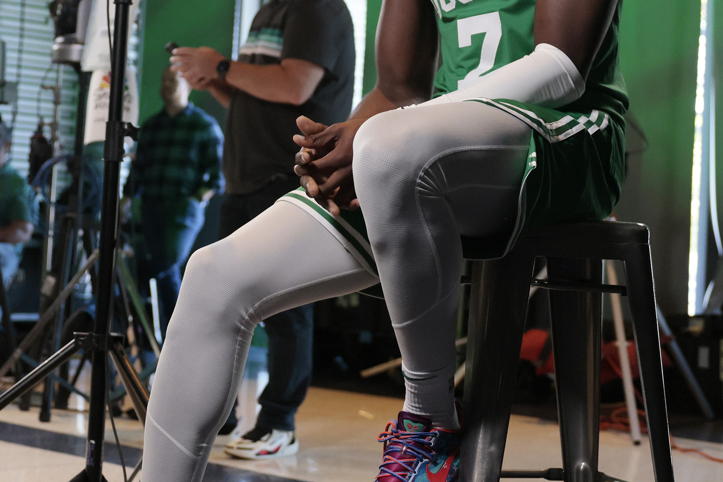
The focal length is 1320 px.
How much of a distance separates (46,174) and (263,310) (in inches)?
167

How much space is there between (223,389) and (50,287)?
11.7ft

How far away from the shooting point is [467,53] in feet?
6.65

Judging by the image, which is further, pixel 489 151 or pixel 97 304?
pixel 97 304

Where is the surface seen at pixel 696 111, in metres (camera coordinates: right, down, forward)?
(1.71, -0.66, 6.62)

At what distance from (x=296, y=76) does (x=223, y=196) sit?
26.2 inches

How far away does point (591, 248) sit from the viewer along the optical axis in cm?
195

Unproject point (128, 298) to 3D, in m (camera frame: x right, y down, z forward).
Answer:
(-0.89, 0.21, 5.18)

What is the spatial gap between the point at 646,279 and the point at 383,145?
54 centimetres

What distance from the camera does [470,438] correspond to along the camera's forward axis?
74.2 inches

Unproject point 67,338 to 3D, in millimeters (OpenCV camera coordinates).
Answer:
(-634, 209, 2942)

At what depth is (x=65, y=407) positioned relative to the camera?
533cm

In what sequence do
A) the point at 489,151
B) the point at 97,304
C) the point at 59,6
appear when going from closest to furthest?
1. the point at 489,151
2. the point at 97,304
3. the point at 59,6

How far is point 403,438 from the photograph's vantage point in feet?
6.18

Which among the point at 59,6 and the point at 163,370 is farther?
the point at 59,6

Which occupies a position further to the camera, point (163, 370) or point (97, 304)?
point (97, 304)

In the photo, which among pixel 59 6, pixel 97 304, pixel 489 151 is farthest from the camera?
pixel 59 6

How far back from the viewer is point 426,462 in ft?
6.14

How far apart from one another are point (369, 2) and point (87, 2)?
3328 millimetres

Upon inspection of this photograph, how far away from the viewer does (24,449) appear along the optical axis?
4.07 metres

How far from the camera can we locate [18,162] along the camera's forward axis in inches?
384

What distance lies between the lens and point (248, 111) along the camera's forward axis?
13.4 ft

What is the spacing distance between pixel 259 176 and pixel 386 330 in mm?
2945
